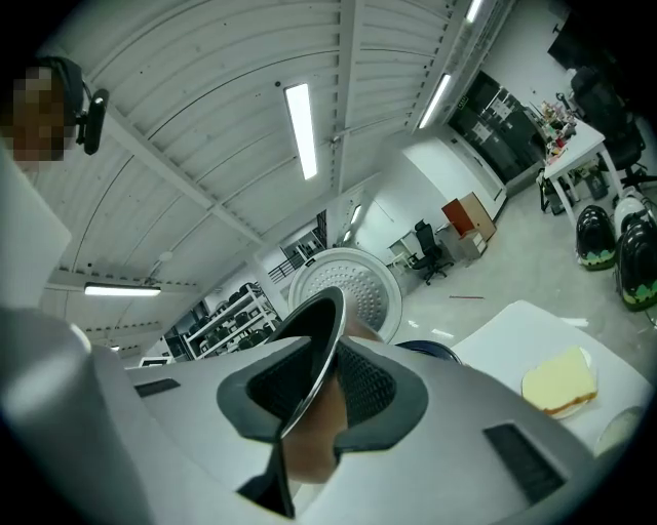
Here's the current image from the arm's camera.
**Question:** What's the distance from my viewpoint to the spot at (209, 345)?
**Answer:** 2.46m

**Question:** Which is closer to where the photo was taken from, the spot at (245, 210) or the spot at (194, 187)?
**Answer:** The spot at (194, 187)

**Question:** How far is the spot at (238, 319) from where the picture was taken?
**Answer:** 2.61m

